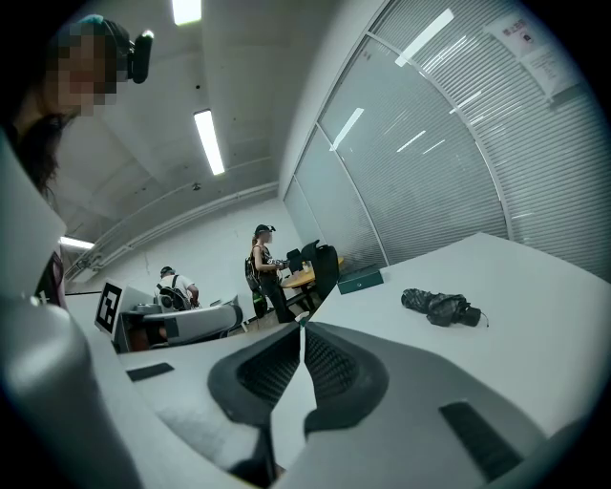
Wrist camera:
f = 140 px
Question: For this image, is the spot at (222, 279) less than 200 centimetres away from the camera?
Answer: no

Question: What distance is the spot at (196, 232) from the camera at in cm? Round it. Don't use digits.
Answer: two hundred fifty-six centimetres

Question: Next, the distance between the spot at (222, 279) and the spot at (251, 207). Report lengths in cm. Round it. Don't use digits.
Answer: one hundred sixty centimetres

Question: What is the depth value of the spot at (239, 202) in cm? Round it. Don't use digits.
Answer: two hundred eighty-seven centimetres

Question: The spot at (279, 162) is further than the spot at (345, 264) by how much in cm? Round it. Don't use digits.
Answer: forty-two centimetres

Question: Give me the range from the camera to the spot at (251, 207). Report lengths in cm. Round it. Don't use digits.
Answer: two hundred ninety-four centimetres

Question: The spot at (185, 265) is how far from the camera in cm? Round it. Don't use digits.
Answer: two hundred forty centimetres

